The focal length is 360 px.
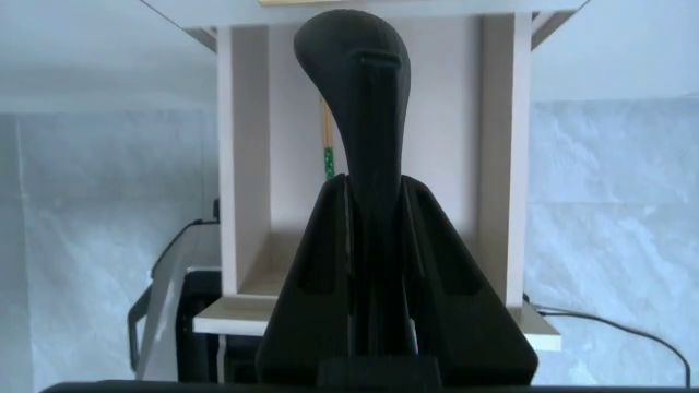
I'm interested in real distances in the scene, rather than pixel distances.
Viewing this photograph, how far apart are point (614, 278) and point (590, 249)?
0.096m

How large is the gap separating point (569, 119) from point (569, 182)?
0.155 meters

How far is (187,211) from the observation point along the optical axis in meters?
0.957

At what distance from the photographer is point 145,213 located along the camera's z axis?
97.8 centimetres

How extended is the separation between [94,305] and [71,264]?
13.6cm

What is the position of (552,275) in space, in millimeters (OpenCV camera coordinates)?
(516, 206, 901)

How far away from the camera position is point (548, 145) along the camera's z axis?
83.7cm

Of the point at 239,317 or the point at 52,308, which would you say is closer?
the point at 239,317

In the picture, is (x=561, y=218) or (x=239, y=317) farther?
(x=561, y=218)

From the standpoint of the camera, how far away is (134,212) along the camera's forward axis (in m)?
0.982

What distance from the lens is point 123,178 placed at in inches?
38.42

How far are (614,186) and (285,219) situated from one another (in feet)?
2.547

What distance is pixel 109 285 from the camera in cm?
103.0

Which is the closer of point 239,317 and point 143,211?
point 239,317

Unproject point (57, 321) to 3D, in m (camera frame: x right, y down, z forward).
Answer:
(-0.884, 0.387, 1.077)

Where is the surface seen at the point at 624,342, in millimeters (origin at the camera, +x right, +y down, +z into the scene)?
(700, 377, 901)

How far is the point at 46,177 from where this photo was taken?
1.007 m

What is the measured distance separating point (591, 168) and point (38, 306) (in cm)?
158.1

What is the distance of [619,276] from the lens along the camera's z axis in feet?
2.891

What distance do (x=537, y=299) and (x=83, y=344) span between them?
1314 mm

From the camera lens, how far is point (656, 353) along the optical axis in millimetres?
899
